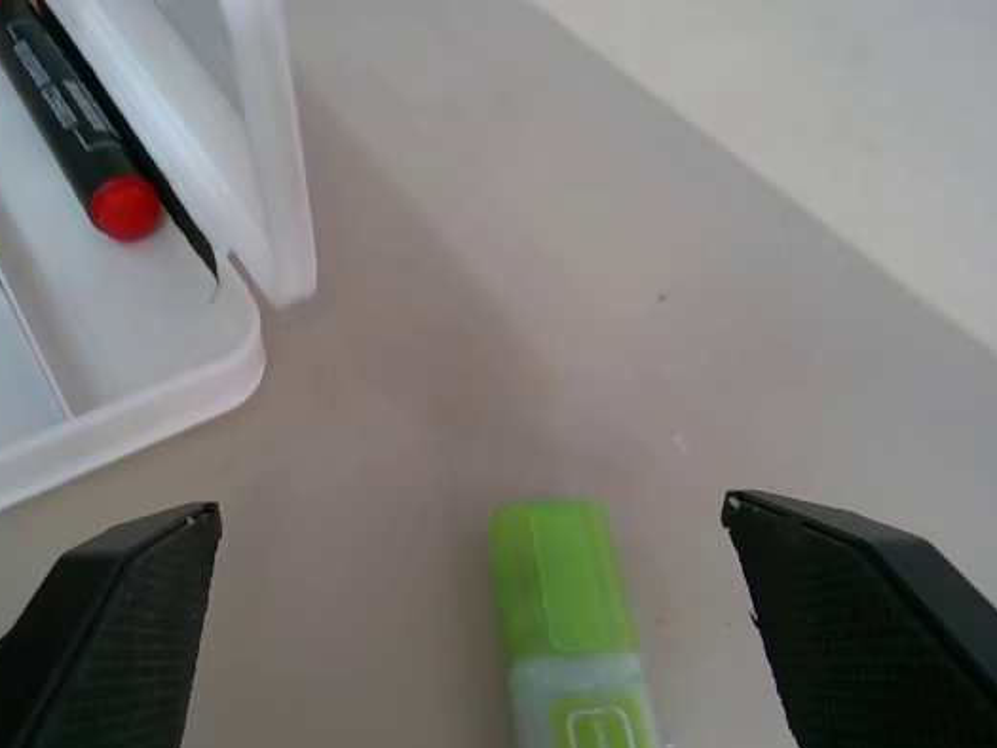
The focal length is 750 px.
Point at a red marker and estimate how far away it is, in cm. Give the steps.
Location: (120, 200)
Endpoints: (40, 130), (92, 96)
Span in pixels = √((92 − 40)² + (130 − 96)²) = 62 px
Real span ≈ 1.7 cm
Depth = focal length × real span / span in pixels = 750 × 1.7 / 62 = 20.6 cm
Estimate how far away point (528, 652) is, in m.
0.14
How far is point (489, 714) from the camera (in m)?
0.15
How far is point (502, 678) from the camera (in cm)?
15.2
